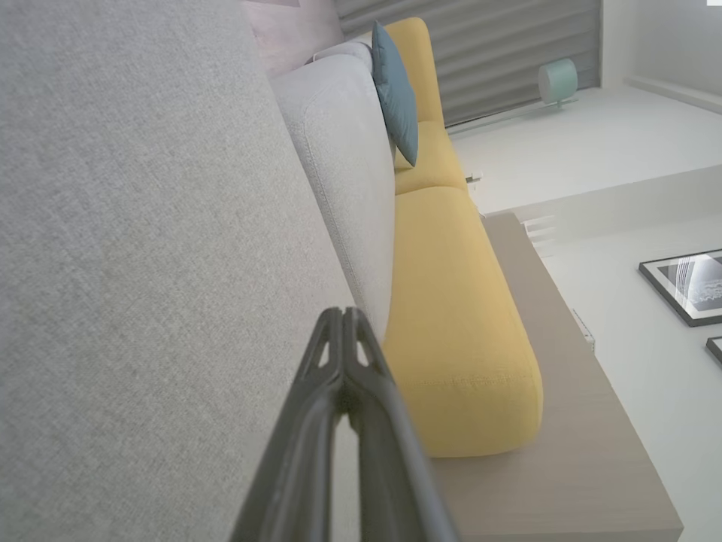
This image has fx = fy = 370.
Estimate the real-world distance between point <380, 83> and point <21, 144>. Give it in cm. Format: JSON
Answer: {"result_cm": 163.2}
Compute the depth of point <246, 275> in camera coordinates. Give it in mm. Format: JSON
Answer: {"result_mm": 242}
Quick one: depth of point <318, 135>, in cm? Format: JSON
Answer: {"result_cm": 62.5}
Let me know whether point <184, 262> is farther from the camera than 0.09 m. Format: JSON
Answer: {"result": true}
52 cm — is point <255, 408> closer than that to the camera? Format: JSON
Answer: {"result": true}
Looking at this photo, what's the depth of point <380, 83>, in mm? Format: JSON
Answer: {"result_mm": 1566}
